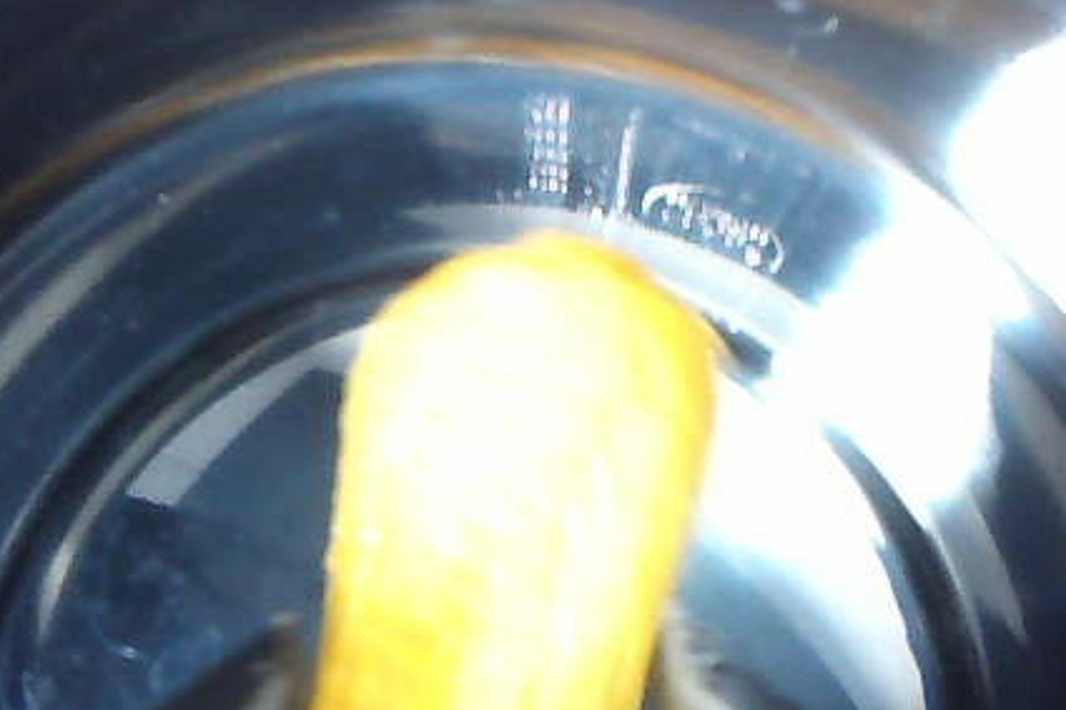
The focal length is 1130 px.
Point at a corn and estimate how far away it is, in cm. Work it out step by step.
Pixel: (502, 635)
Edge pixels: (324, 624), (650, 666)
Size in pixels = √((650 - 324)² + (666 - 624)²) = 329 px
Physical size ≈ 3.3 cm
Distance = focal length × physical size / size in pixels = 1130 × 3.3 / 329 = 11.3 cm
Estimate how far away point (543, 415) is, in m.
0.11
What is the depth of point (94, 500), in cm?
16.3
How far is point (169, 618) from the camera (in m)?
0.16
